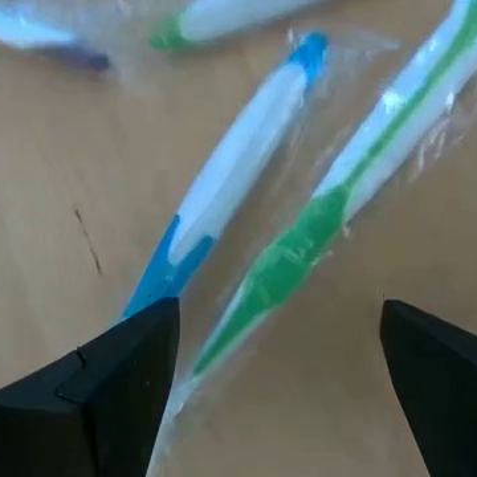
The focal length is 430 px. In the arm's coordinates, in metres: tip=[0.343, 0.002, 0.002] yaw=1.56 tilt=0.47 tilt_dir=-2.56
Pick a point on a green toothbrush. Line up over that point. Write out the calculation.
Green toothbrush: at (313, 231)
Where the gripper would land: (283, 314)
Gap right in the image ≈ 0.010 m
Gap up in the image ≈ 0.022 m
Image right, in the arm's axes = (cos(yaw), sin(yaw)) = (cos(1.56), sin(1.56)) = (0.011, 1.000)
Image up, in the arm's axes = (-sin(yaw), cos(yaw)) = (-1.000, 0.011)
Move = gap right × image right + gap up × image up = 0.010 × (0.011, 1.000) + 0.022 × (-1.000, 0.011) = (-0.022, 0.010) m
New position = tip + move = (0.343, 0.002) + (-0.022, 0.010) = (0.321, 0.012) m
Distance to move = √((-0.022)² + 0.010²) = 0.024 m
Already lined up (within 0.02 m)? 0.024 ≥ 0.02, so no
